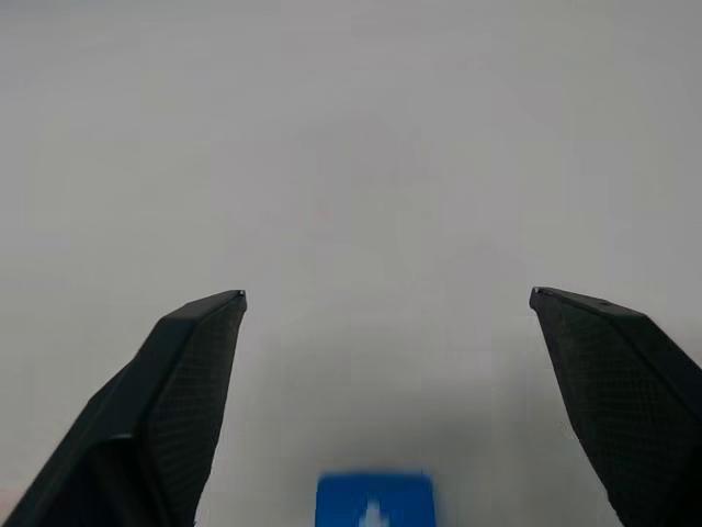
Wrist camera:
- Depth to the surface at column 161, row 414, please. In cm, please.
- 6.0 centimetres
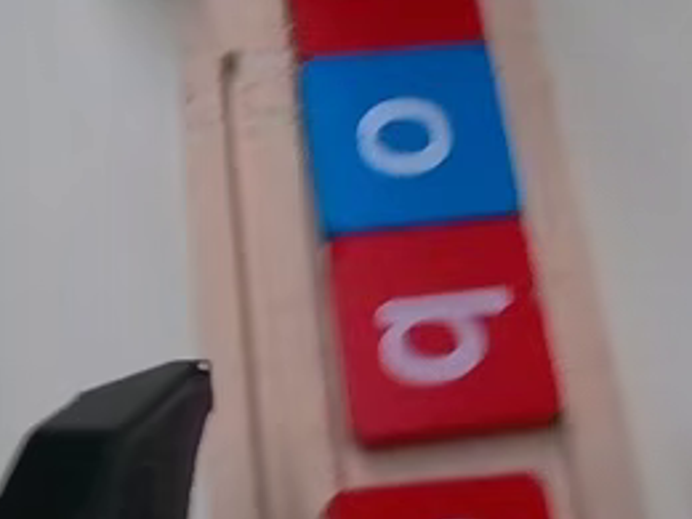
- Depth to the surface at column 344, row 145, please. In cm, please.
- 16.2 centimetres
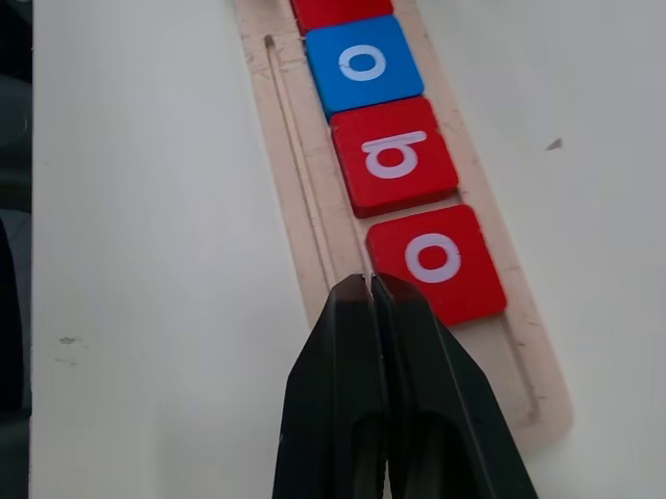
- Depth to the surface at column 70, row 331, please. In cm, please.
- 11.7 centimetres
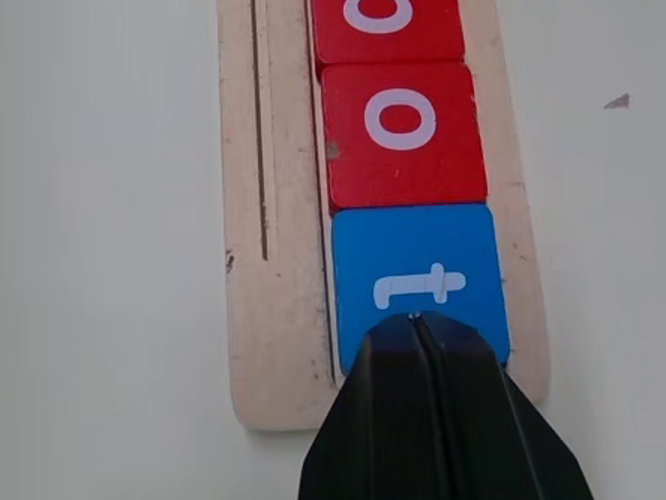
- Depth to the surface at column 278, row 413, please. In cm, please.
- 10.4 centimetres
